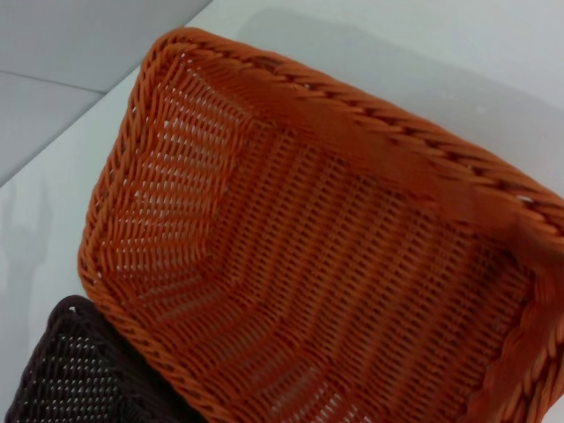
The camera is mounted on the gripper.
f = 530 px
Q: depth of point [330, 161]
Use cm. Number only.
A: 35.2
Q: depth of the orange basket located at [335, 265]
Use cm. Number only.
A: 34.8
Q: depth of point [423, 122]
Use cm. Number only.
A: 24.0
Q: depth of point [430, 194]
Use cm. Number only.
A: 29.2
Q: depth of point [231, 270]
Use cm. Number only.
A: 39.9
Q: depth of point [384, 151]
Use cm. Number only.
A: 27.2
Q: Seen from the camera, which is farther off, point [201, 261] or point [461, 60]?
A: point [201, 261]
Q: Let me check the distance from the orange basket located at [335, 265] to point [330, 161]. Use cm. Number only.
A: 6.9
